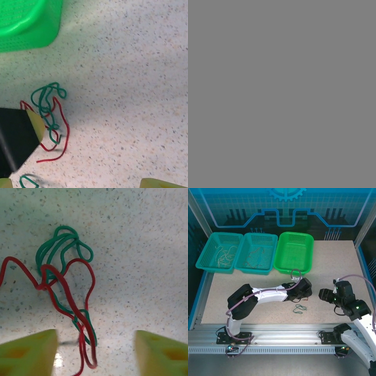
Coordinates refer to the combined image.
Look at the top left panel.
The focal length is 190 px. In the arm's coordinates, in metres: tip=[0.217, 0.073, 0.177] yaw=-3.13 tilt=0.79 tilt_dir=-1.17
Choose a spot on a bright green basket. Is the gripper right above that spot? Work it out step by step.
Bright green basket: at (5, 36)
Going straight down, the gripper lands at: (122, 175)
Error right in the picture ~ -0.130 m
Error up in the picture ~ 0.183 m
Picture right, in the arm's axes = (cos(yaw), sin(yaw)) = (cos(-3.13), sin(-3.13)) = (-1.000, -0.012)
Picture up, in the arm's axes = (-sin(yaw), cos(yaw)) = (0.012, -1.000)
Move = error right * picture right + error up * picture up = -0.130 * (-1.000, -0.012) + 0.183 * (0.012, -1.000) = (0.132, -0.181) m
Target = tip + move = (0.217, 0.073) + (0.132, -0.181) = (0.349, -0.108) m
Distance to move = sqrt(0.132**2 + (-0.181)**2) = 0.224 m
Lined up (within 0.02 m)? 0.224 >= 0.02, so no
